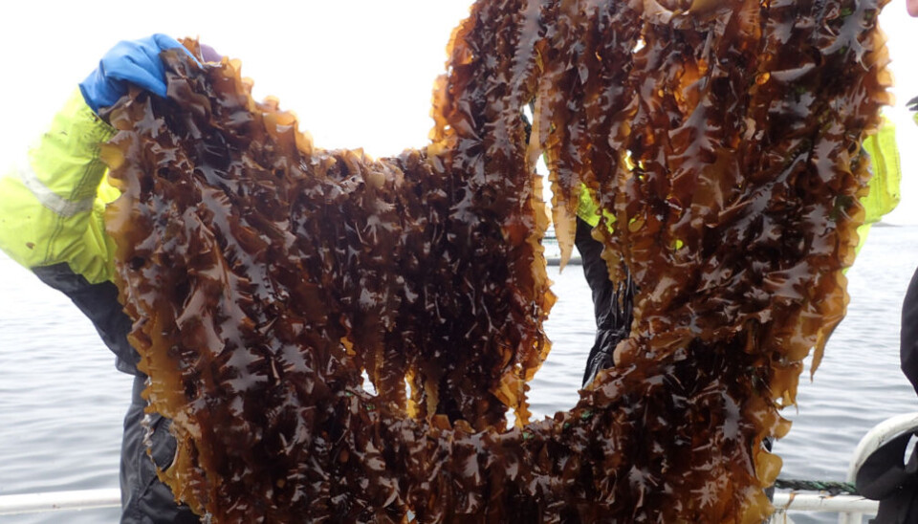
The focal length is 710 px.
Prompt: Tell me: the yellow jacket sleeve at 881,178 or the blue rubber glove at 128,71, which is nearer the camera?
Response: The blue rubber glove.

Prompt: What's the blue rubber glove at 128,71's width?
Response: 0.11 m.

